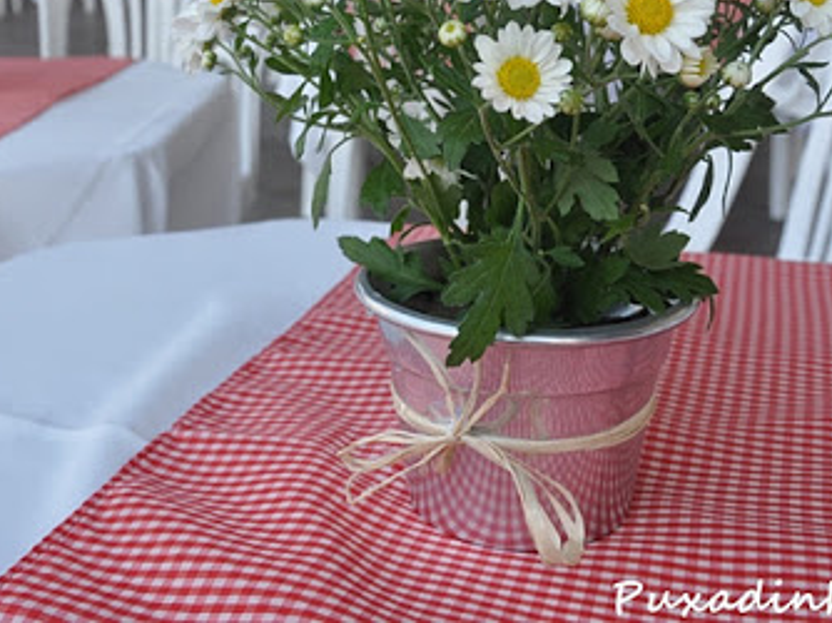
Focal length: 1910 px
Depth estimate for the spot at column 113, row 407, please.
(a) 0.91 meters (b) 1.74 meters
a

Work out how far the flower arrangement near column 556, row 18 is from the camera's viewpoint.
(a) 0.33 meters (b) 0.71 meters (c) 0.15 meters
b

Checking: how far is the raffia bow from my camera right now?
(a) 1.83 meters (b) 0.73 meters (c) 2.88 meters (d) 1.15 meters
b

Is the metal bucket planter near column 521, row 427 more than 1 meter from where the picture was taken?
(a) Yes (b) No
b

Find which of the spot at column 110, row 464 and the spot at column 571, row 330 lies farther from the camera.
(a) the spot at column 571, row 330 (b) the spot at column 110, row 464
b

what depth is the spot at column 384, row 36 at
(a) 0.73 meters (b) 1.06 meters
a

